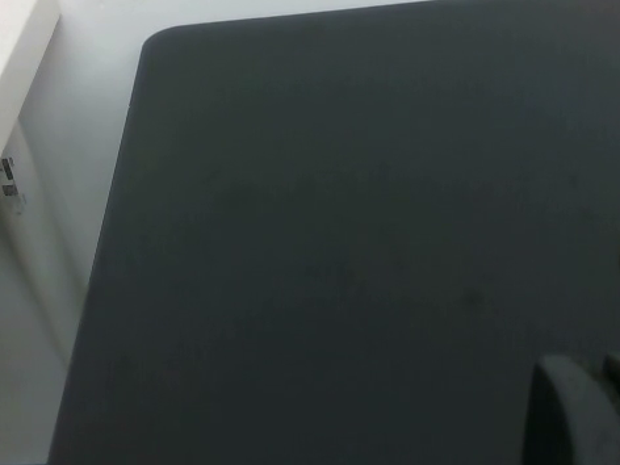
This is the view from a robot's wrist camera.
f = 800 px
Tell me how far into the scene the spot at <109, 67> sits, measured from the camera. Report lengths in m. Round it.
The depth is 0.70 m.
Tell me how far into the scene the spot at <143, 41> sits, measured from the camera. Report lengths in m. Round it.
The depth is 0.69 m.
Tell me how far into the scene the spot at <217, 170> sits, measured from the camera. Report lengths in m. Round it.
The depth is 0.50 m.
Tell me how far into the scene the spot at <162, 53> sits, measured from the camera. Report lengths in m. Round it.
The depth is 0.62 m.
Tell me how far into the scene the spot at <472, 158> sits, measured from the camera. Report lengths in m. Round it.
The depth is 0.49 m.
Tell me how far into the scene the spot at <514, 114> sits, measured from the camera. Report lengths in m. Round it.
The depth is 0.53 m.
